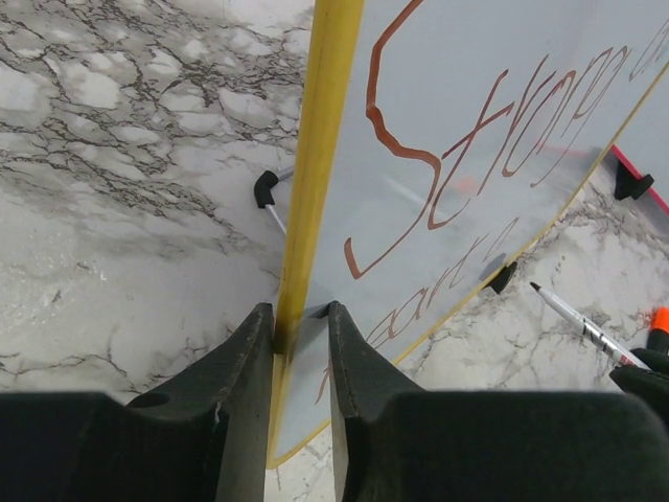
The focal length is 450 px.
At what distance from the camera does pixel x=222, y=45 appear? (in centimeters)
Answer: About 30 centimeters.
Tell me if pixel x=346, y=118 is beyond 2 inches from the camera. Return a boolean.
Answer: true
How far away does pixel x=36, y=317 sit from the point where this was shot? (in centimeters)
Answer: Its depth is about 22 centimeters.
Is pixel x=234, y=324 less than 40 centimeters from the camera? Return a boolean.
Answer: true
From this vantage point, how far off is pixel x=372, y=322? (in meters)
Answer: Roughly 0.19 meters.
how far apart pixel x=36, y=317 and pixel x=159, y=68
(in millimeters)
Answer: Looks like 159 millimeters.
